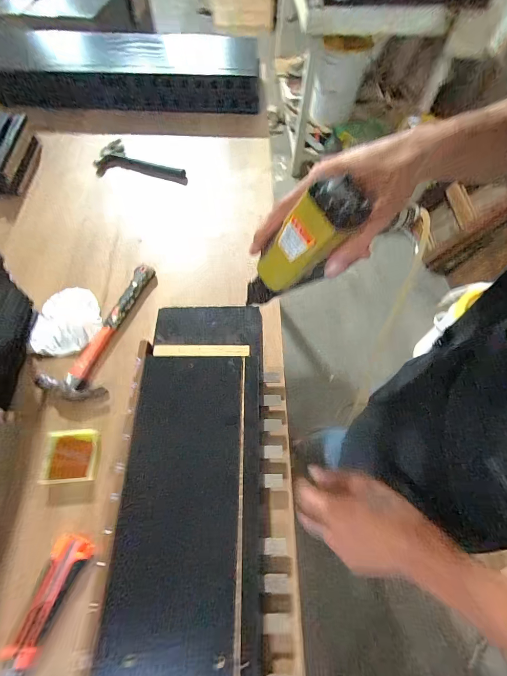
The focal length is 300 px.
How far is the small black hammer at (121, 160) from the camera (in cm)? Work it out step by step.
Opposite edges: (93, 162), (185, 171)
Physical span across the line of sight ≈ 21.5 cm
Span in pixels = √((185 - 93)² + (171 - 162)²) = 92 px
Distance from the camera = focal length × physical span / span in pixels = 300 × 21.5 / 92 = 70.1 cm
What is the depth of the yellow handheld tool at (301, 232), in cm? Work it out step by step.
Opposite edges: (350, 175), (250, 305)
Physical span across the line of sight ≈ 14.3 cm
Span in pixels = √((350 - 250)² + (305 - 175)²) = 164 px
Distance from the camera = focal length × physical span / span in pixels = 300 × 14.3 / 164 = 26.2 cm
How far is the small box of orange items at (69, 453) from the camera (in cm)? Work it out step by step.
Opposite edges: (45, 455), (98, 455)
Physical span across the line of sight ≈ 7.5 cm
Span in pixels = 98 - 45 = 53 px
Distance from the camera = focal length × physical span / span in pixels = 300 × 7.5 / 53 = 42.5 cm
